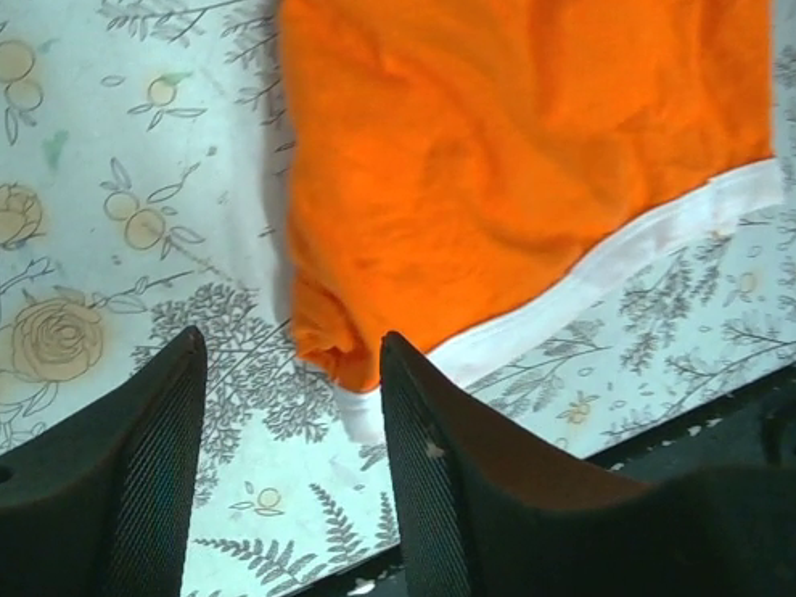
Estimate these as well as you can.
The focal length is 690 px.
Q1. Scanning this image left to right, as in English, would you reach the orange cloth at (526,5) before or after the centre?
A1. After.

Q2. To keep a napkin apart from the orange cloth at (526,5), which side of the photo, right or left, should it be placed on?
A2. Left.

